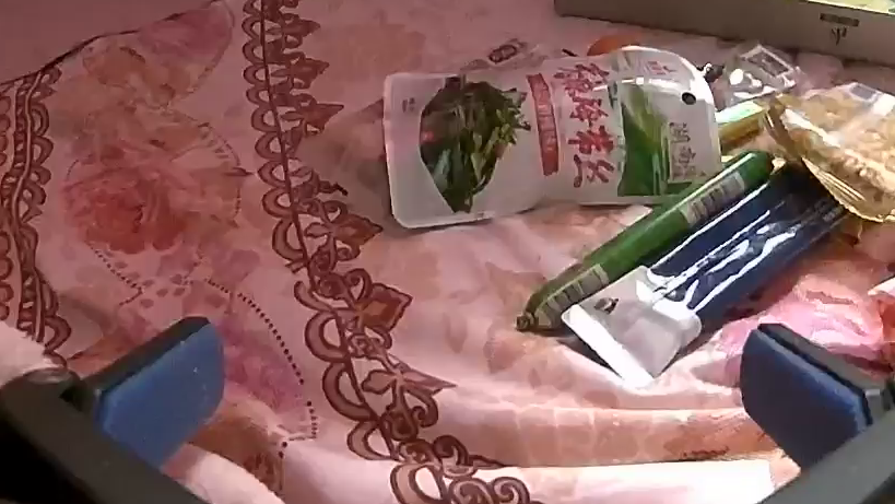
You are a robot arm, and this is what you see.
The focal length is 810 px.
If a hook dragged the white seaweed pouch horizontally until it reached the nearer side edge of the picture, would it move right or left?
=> right
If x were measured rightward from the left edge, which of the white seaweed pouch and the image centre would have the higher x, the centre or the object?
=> the object
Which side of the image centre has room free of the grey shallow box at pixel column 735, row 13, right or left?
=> left
